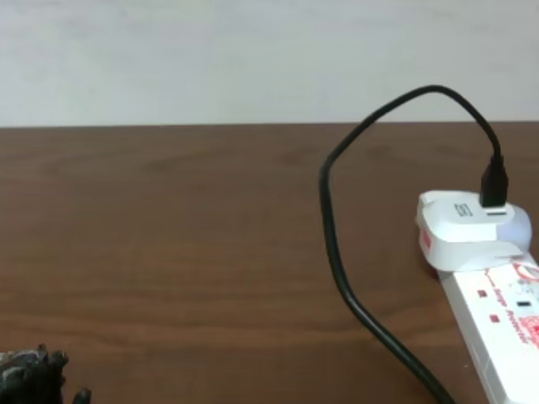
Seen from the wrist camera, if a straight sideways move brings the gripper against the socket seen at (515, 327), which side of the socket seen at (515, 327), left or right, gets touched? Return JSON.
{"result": "left"}
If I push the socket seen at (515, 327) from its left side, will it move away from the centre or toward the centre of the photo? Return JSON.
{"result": "away from the centre"}
